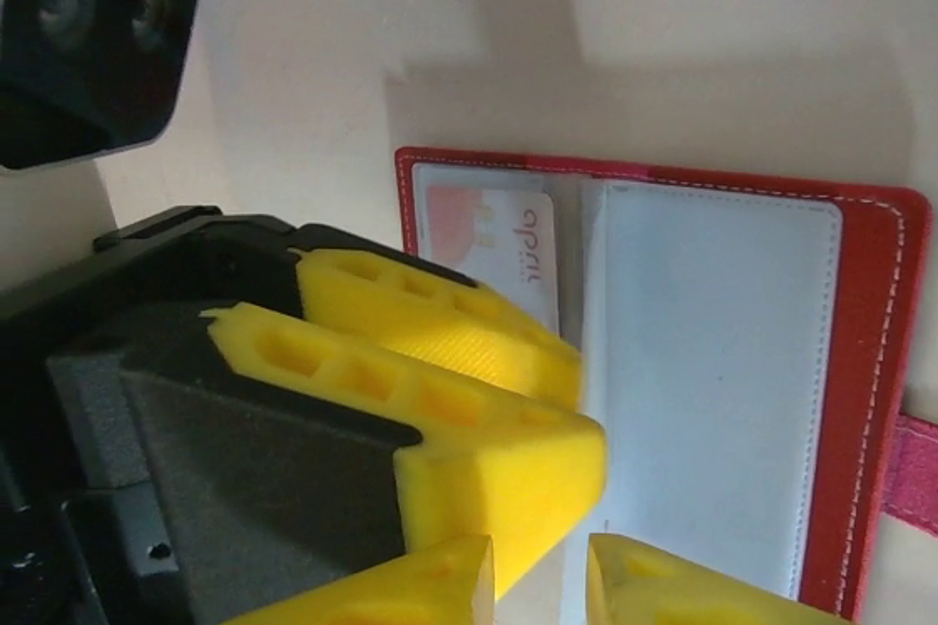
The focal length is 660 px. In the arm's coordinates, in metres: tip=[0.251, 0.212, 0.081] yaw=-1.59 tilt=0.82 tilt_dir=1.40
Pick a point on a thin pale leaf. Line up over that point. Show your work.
Thin pale leaf: pixel (716, 366)
Where the gripper would land: (758, 428)
Gap right in the image: about -0.011 m
Gap up in the image: about 0.010 m
Image right, in the arm's axes = (cos(yaw), sin(yaw)) = (cos(-1.59), sin(-1.59)) = (-0.019, -1.000)
Image up, in the arm's axes = (-sin(yaw), cos(yaw)) = (1.000, -0.019)
Move = gap right * image right + gap up * image up = -0.011 * (-0.019, -1.000) + 0.010 * (1.000, -0.019) = (0.010, 0.011) m
Target = tip + move = (0.251, 0.212) + (0.010, 0.011) = (0.261, 0.223) m
Length of the move = sqrt(0.010^2 + 0.011^2) = 0.015 m
Lined up before moving (within 0.02 m)? 0.015 < 0.02, so yes
